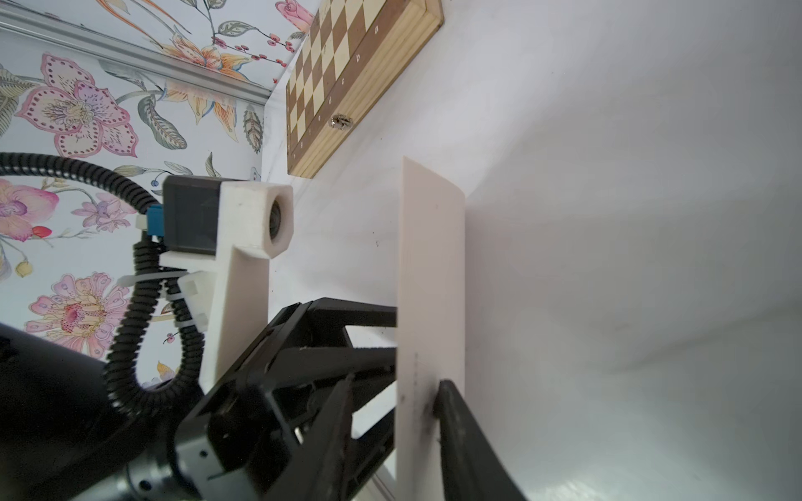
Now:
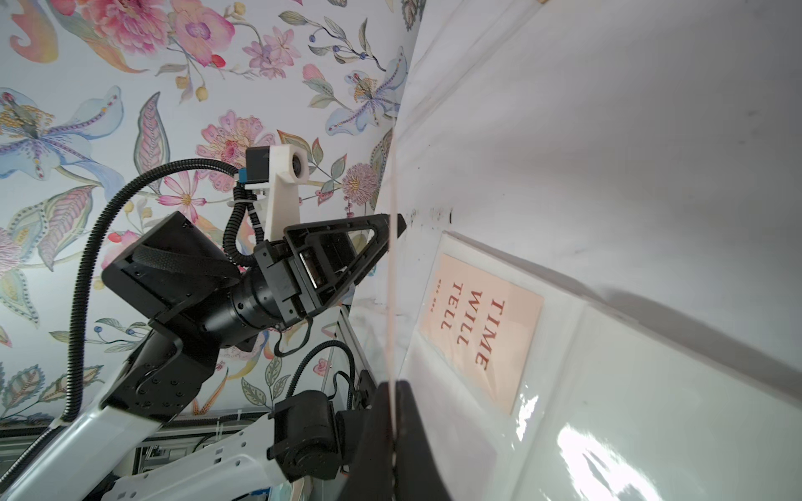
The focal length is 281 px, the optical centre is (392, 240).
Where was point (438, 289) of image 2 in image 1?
hidden
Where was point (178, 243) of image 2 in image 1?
moved
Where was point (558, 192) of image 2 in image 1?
hidden
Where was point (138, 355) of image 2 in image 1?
moved
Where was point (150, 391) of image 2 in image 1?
moved
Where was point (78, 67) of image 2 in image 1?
out of view
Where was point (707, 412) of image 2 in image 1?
out of view
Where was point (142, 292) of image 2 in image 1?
moved
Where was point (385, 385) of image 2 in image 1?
on the gripper
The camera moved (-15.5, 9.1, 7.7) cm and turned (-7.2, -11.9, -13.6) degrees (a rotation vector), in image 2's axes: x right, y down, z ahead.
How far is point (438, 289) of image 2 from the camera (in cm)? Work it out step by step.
Match in image 1: hidden, so can't triangulate
Depth ≈ 33.5 cm
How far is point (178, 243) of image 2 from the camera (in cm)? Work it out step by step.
Match in image 1: it moved, so can't triangulate
Depth ≈ 21.2 cm
